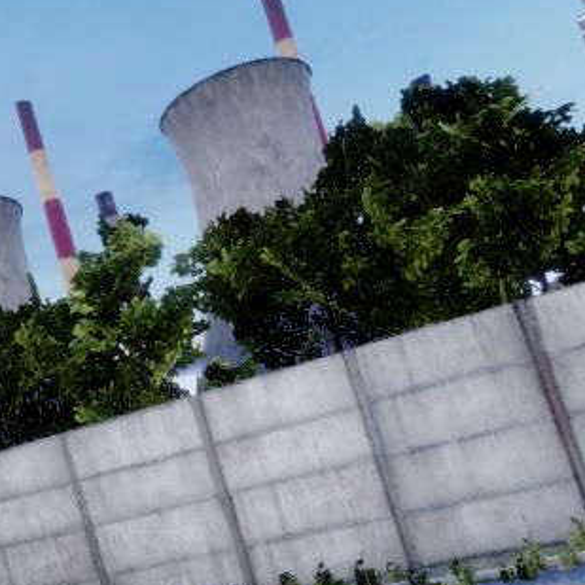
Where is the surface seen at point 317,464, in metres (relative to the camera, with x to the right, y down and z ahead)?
(0.36, 2.98, 10.41)

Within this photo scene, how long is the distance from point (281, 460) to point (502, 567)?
11.8ft

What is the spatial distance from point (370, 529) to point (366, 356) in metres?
2.88

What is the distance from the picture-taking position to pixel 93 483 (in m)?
10.7

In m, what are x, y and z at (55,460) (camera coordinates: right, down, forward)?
(-4.56, 3.27, 10.84)

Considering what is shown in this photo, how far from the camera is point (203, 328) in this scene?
551 inches

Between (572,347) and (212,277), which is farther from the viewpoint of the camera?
(212,277)

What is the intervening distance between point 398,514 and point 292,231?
5.80m

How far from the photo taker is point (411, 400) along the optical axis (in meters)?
10.5

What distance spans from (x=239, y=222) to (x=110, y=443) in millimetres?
6354

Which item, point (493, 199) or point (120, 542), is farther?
point (493, 199)

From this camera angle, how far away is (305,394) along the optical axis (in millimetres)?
10497

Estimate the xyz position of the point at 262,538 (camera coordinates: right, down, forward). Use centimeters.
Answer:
(-57, 435, 1041)

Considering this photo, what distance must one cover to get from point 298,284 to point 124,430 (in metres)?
5.62

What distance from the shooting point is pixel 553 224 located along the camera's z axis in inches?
490

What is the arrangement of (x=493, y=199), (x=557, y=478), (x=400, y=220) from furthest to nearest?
(x=400, y=220), (x=493, y=199), (x=557, y=478)

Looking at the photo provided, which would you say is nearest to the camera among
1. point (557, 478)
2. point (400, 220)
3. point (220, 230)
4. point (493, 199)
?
point (557, 478)

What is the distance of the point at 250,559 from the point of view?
10401 mm

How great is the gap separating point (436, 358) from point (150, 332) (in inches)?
221

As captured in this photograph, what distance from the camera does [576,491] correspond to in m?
10.1

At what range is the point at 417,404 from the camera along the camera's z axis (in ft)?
34.5

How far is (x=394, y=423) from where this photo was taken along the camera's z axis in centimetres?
1050

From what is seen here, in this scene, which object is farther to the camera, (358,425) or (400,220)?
(400,220)
